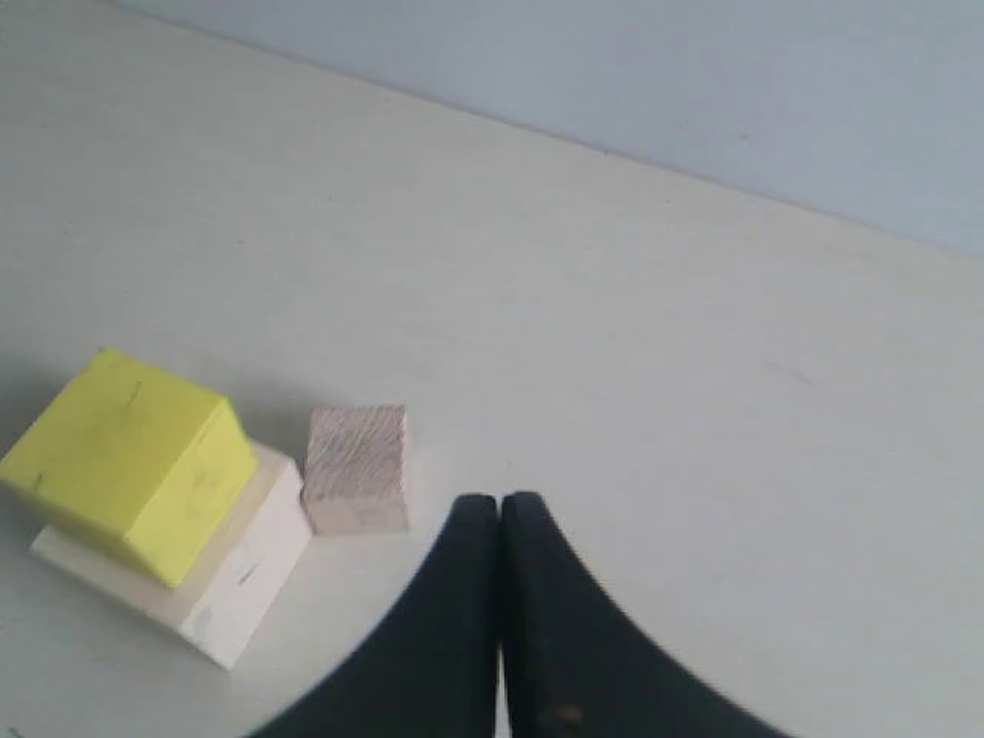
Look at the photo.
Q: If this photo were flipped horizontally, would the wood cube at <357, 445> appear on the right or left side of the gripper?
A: right
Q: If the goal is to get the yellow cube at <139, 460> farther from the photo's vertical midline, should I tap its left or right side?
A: right
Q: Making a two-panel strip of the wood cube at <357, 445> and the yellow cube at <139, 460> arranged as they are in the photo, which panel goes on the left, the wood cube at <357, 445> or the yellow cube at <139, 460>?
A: the yellow cube
